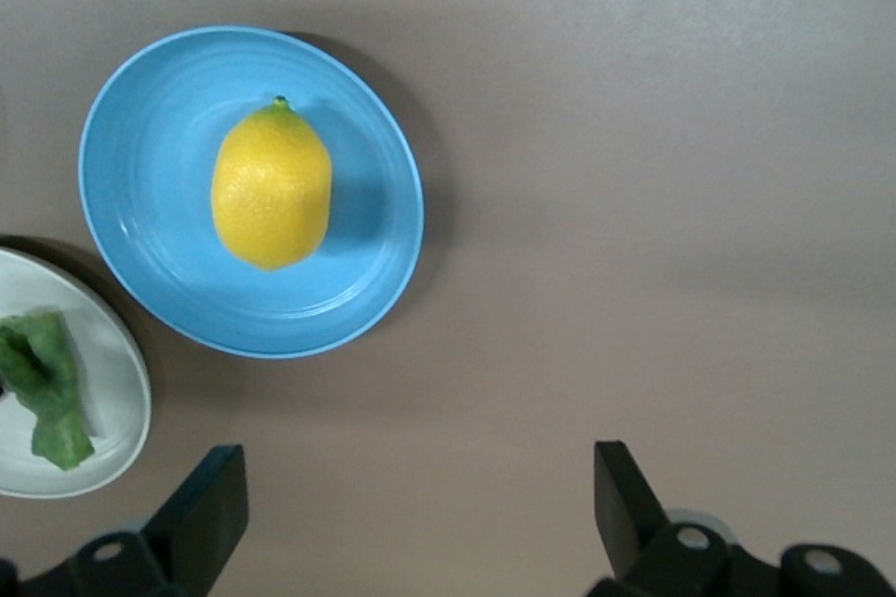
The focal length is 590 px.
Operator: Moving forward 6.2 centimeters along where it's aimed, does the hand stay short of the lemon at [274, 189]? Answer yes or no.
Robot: yes
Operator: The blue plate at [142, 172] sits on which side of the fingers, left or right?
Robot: Left, judging by the image.
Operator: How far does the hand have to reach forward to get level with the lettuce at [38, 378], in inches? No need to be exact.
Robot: 9 inches forward.
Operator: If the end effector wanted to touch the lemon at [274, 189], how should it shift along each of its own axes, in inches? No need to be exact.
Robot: The TCP reaches the lemon at [274, 189] after a tool-frame translation of 3 inches to the left, 3 inches up and 5 inches forward.
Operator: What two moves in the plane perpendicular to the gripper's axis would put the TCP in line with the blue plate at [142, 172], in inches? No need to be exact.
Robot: In the end effector's frame, pointing the fingers straight at the blue plate at [142, 172] calls for a shift of 7 inches to the left and 3 inches up.
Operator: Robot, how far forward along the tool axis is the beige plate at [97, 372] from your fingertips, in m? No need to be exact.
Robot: Roughly 0.23 meters ahead of the tips.
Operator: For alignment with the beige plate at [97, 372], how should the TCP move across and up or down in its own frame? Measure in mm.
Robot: It's 232 millimeters to the left and 59 millimeters down in the gripper's frame.
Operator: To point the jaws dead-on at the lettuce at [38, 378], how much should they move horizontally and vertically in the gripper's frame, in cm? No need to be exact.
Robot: The in-plane displacement from the gripper axis to the lettuce at [38, 378] amounts to 27 centimeters to the left and 6 centimeters down.
